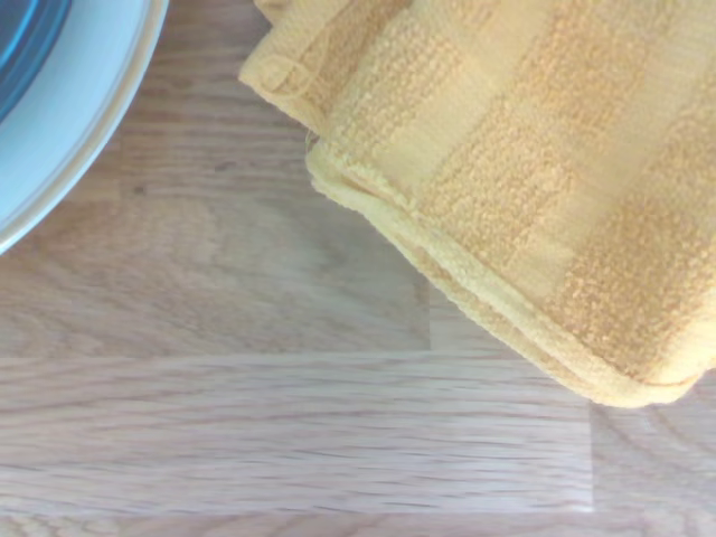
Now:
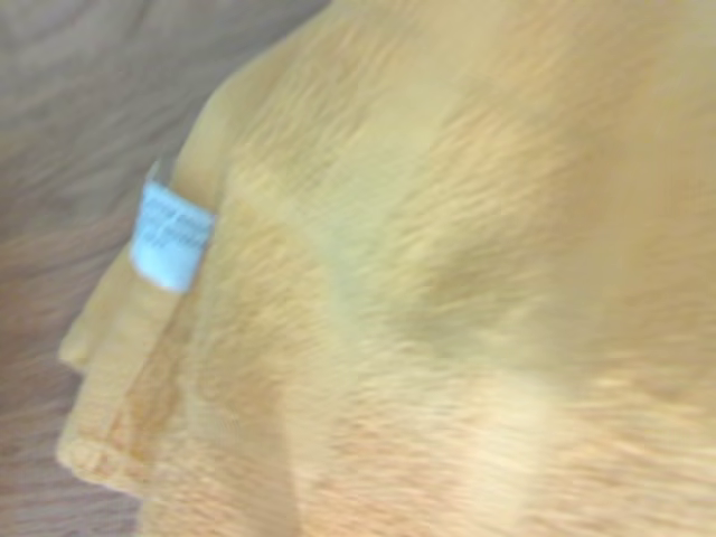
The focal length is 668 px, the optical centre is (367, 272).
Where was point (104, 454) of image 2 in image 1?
[290, 75]
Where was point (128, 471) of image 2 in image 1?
[307, 95]
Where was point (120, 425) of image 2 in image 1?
[315, 49]
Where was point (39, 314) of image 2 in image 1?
out of view
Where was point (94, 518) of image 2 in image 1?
[254, 152]
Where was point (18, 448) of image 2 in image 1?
[189, 82]
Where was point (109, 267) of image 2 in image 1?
out of view
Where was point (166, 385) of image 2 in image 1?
[365, 19]
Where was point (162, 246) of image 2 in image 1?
out of view
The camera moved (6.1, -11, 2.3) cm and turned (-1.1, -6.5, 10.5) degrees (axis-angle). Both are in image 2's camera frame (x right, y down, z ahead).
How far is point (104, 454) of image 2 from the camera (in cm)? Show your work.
In image 1: (290, 75)
Lens distortion: small
Without the rotation = (290, 75) rotated by (1.1, 6.5, -10.5) degrees = (330, 73)
Disparity in y = 73 − 454 = -381 px
Pixels from centre = 73 − 272 = -199 px
Depth = (focal length × move down − pixels from centre × move ahead) ÷ disparity = (668 × (-11) − (-199) × 2.3) ÷ (-381) = (-7348 − (-457.7)) ÷ (-381) = -6890.3 ÷ (-381) = 18.1 cm
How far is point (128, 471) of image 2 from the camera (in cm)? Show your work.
In image 1: (307, 95)
Lens distortion: small
Without the rotation = (307, 95) rotated by (1.1, 6.5, -10.5) degrees = (350, 89)
Disparity in y = 89 − 471 = -382 px
Pixels from centre = 89 − 272 = -183 px
Depth = (focal length × move down − pixels from centre × move ahead) ÷ disparity = (668 × (-11) − (-183) × 2.3) ÷ (-382) = (-7348 − (-420.9)) ÷ (-382) = -6927.1 ÷ (-382) = 18.1 cm
